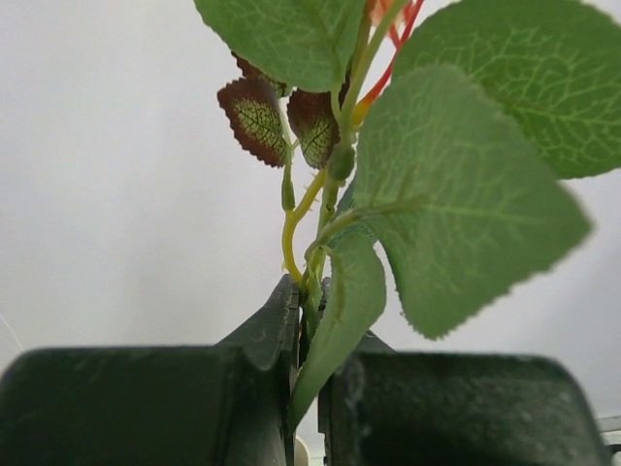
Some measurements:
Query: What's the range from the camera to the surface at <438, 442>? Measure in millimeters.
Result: About 29 mm.
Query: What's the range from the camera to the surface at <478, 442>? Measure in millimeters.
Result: About 29 mm.
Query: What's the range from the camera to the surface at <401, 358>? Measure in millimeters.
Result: About 35 mm.
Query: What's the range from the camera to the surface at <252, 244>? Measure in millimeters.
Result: About 377 mm.
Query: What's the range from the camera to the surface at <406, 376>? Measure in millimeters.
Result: About 34 mm.
